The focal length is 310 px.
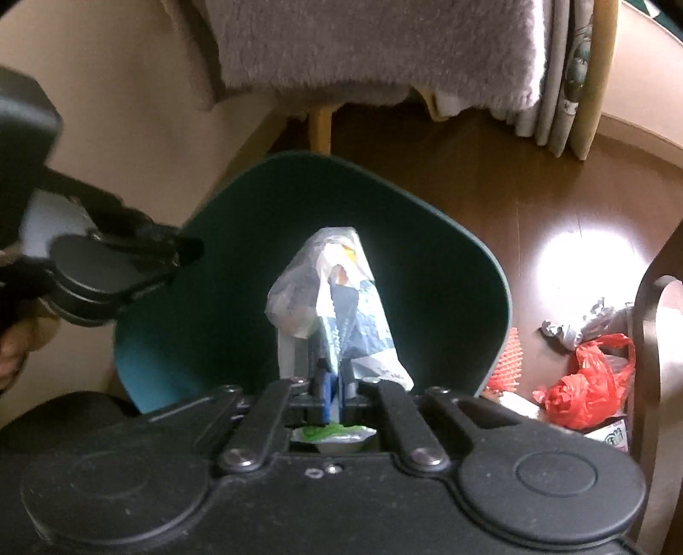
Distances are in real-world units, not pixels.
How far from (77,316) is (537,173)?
78.6 cm

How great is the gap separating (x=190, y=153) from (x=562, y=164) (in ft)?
2.799

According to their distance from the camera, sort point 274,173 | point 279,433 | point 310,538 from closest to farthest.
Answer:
1. point 310,538
2. point 279,433
3. point 274,173

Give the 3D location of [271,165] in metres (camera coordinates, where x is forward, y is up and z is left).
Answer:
(0.225, 0.087, 0.047)

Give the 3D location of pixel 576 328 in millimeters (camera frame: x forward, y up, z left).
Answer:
(373, -69, -364)

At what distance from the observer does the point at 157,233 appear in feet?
0.595

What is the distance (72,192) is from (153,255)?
0.070 m

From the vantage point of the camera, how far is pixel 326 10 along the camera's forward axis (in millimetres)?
155

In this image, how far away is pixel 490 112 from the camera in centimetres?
66.3

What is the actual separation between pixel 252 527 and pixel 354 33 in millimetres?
248

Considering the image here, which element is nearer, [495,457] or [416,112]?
[495,457]

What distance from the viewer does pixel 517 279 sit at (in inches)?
18.62

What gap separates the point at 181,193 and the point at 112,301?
1.844ft

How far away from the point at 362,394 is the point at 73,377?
0.568 meters

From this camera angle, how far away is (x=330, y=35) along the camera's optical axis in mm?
171

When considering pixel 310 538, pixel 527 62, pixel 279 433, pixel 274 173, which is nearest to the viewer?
pixel 310 538

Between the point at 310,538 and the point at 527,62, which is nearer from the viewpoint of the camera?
the point at 310,538

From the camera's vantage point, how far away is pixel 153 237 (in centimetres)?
17.3

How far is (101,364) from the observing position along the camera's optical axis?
0.456 metres

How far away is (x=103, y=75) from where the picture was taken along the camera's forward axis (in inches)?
13.05

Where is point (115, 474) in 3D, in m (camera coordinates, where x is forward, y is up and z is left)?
(0.040, -0.036, 0.041)

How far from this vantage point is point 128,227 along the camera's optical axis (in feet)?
0.554
